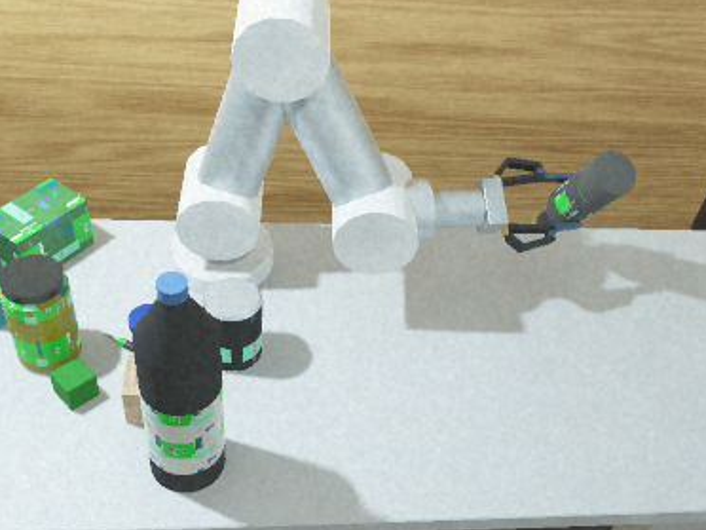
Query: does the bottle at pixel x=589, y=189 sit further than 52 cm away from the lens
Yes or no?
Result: Yes
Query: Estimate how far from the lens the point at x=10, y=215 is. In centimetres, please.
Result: 122.5 cm
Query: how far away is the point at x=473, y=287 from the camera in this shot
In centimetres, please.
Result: 132.2 cm
